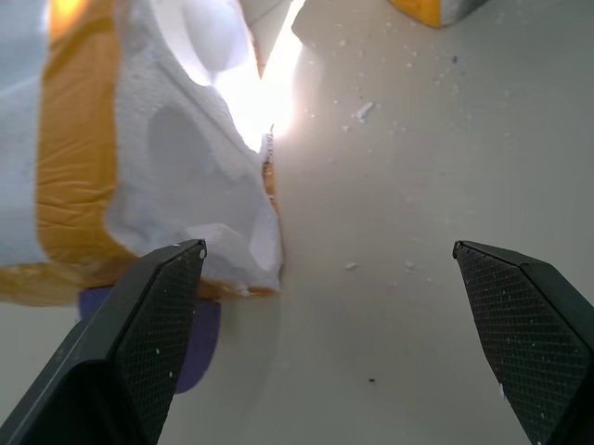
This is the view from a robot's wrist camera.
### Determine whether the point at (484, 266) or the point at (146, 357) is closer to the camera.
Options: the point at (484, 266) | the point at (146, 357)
the point at (146, 357)

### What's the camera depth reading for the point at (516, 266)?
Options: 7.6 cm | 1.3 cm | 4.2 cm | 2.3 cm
7.6 cm

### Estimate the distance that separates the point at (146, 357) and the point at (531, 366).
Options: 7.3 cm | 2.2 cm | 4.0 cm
7.3 cm

